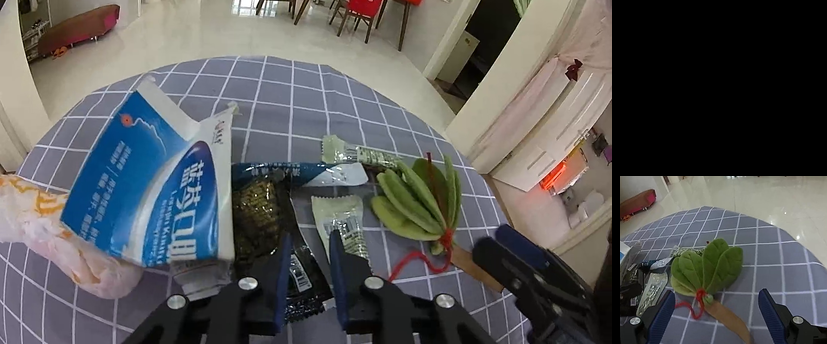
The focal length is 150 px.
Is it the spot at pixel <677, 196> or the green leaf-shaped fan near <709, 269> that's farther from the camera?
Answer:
The spot at pixel <677, 196>.
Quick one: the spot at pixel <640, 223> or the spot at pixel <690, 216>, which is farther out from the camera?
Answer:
The spot at pixel <640, 223>.
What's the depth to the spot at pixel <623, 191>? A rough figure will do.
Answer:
2.4 m.
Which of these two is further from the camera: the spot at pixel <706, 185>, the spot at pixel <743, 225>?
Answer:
The spot at pixel <706, 185>.
